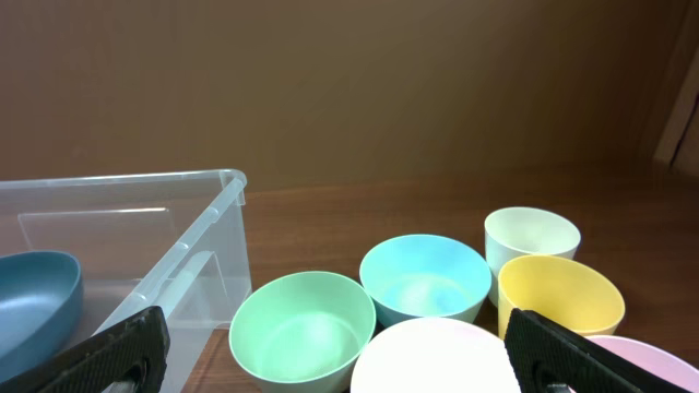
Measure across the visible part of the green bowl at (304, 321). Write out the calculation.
Physical size ~ 11.6 cm
Edges: (229, 332), (372, 332)
Size in pixels = 372 - 229 = 143 px
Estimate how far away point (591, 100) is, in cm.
59.5
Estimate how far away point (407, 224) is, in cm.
49.5
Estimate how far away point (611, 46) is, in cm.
55.9
